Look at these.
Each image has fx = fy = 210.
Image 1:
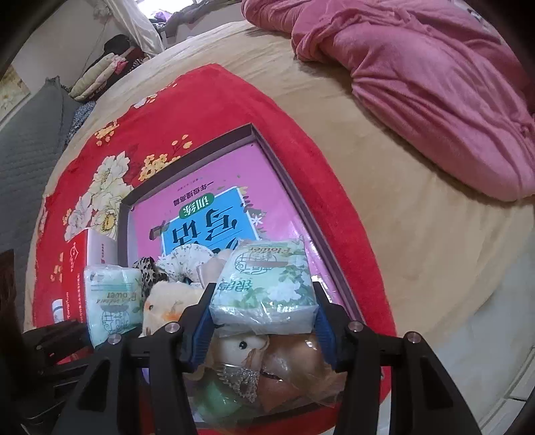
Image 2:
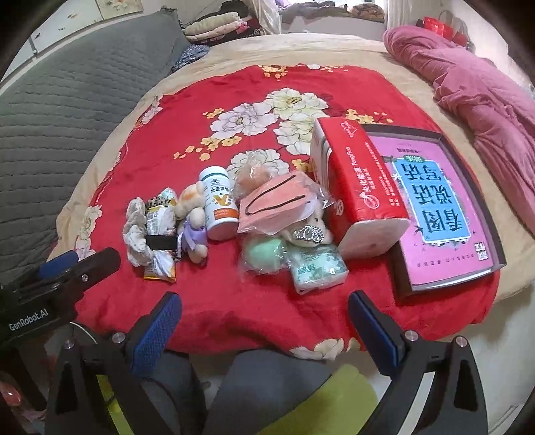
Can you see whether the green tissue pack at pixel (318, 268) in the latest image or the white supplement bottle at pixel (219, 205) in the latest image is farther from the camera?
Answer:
white supplement bottle
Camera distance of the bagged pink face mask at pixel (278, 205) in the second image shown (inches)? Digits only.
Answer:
8.1
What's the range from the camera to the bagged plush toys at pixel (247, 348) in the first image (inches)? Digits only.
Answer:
4.0
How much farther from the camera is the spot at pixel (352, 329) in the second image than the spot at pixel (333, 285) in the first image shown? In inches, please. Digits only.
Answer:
1.4
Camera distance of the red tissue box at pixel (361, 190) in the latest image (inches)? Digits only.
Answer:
7.2
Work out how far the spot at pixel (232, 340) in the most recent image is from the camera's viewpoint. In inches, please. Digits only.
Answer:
8.5
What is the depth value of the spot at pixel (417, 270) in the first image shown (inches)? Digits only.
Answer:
6.4
